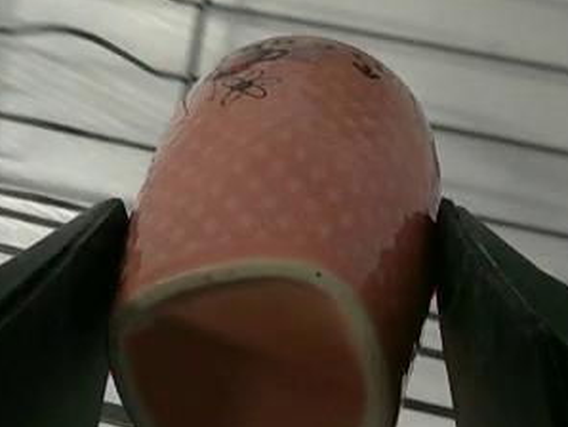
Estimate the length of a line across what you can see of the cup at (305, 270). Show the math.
Real size ≈ 5.3 cm
Endpoints: (128, 235), (429, 296)
Size in the image = √((429 − 128)² + (296 − 235)²) = 307 px
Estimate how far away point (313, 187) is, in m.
0.12
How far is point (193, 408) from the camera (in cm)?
11.8
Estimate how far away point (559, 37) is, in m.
0.30
